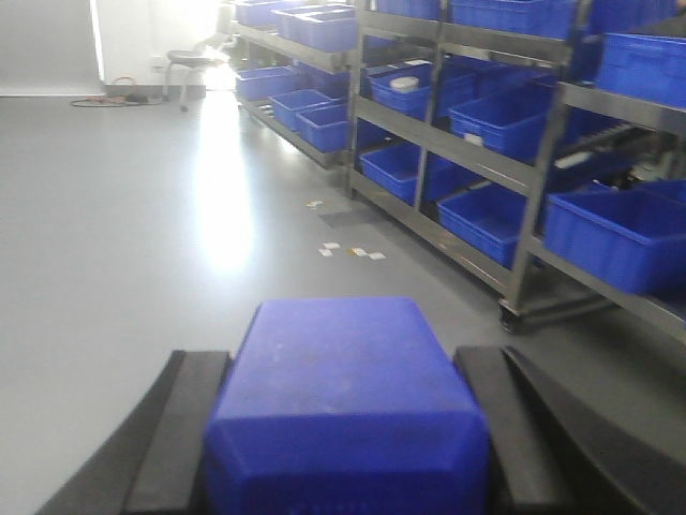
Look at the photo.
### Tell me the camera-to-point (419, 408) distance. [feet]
The depth is 0.3 feet.

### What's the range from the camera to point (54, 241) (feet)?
Close to 7.6 feet.

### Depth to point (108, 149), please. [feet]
Maybe 11.4 feet.

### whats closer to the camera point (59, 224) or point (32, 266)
Point (32, 266) is in front.

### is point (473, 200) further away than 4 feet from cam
yes

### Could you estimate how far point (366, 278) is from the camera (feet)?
Somewhere near 7.1 feet.

